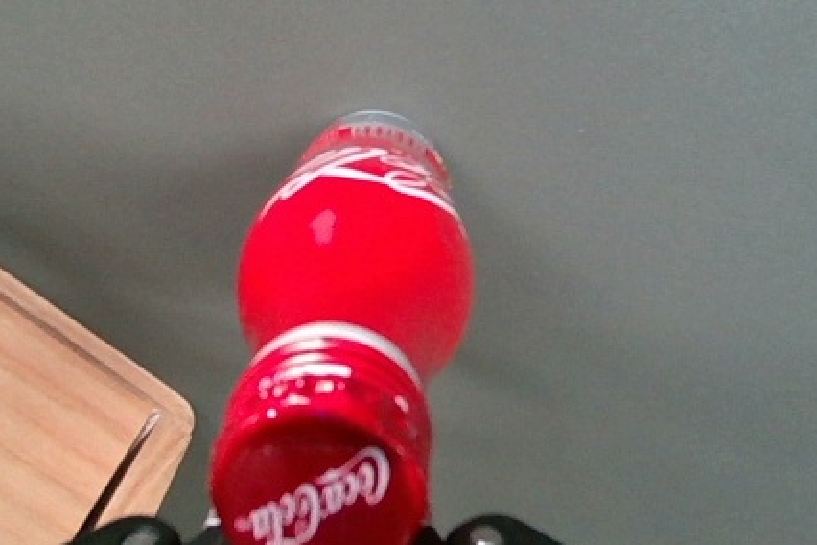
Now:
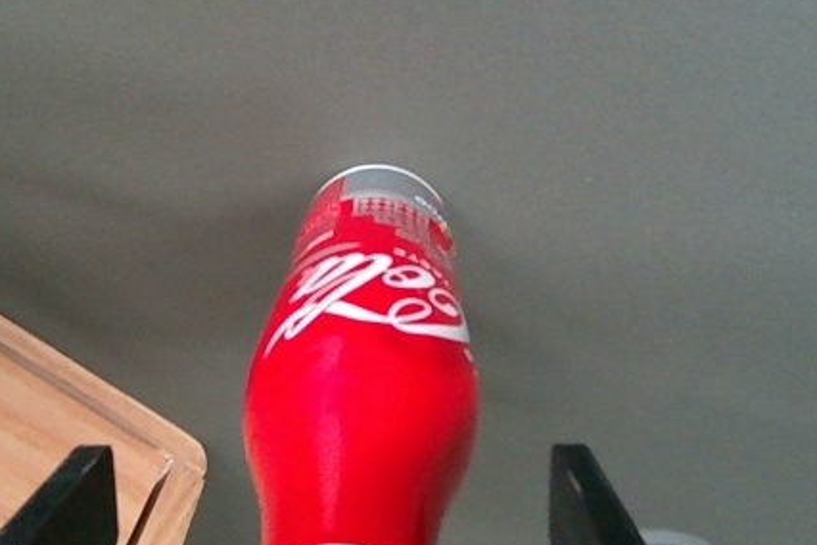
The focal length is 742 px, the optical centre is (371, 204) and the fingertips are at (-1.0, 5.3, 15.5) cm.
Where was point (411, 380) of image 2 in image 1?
[406, 227]
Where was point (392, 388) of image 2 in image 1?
[386, 230]
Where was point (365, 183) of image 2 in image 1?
[363, 119]
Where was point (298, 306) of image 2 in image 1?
[295, 178]
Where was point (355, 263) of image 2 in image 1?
[352, 151]
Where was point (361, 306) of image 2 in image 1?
[357, 169]
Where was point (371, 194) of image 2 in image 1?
[368, 124]
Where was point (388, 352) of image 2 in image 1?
[383, 202]
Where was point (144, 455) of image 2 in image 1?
[132, 403]
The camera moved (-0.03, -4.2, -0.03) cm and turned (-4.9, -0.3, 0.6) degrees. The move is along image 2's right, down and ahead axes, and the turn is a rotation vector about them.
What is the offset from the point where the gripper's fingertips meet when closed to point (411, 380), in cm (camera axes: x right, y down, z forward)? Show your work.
In image 1: (406, 227)
Lens distortion: small
Without the rotation = (406, 227) rotated by (4.9, 0.3, -0.6) degrees = (410, 163)
Shift in y = 163 - 380 = -217 px
Pixels from centre = 163 - 204 = -41 px
Depth = (focal length × move down - pixels from centre × move ahead) / shift = (742 × (-4.2) - (-41) × (-0.03)) / (-217) = (-3116.4 - 1.23) / (-217) = -3117.63 / (-217) = 14.4 cm
Right of the camera = (x - centre x) × depth / focal length = (411 - 371) × 14.4 / 742 = 0.8 cm
Down from the camera = (y - centre y) × depth / focal length = (380 - 204) × 14.4 / 742 = 3.4 cm
Offset = (right, down, depth) - fingertips = (0.8, 3.4, 14.4) - (-1.0, 5.3, 15.5) = (1.8, -1.9, -1.1) cm
Between the fingers? no
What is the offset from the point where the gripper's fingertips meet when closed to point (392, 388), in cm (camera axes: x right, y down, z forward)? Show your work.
In image 1: (386, 230)
Lens distortion: small
Without the rotation = (386, 230) rotated by (4.9, 0.3, -0.6) degrees = (390, 166)
Shift in y = 166 - 388 = -222 px
Pixels from centre = 166 - 204 = -38 px
Depth = (focal length × move down - pixels from centre × move ahead) / shift = (742 × (-4.2) - (-38) × (-0.03)) / (-222) = (-3116.4 - 1.14) / (-222) = -3117.54 / (-222) = 14.0 cm
Right of the camera = (x - centre x) × depth / focal length = (392 - 371) × 14.0 / 742 = 0.4 cm
Down from the camera = (y - centre y) × depth / focal length = (388 - 204) × 14.0 / 742 = 3.5 cm
Offset = (right, down, depth) - fingertips = (0.4, 3.5, 14.0) - (-1.0, 5.3, 15.5) = (1.4, -1.8, -1.5) cm
Between the fingers? no
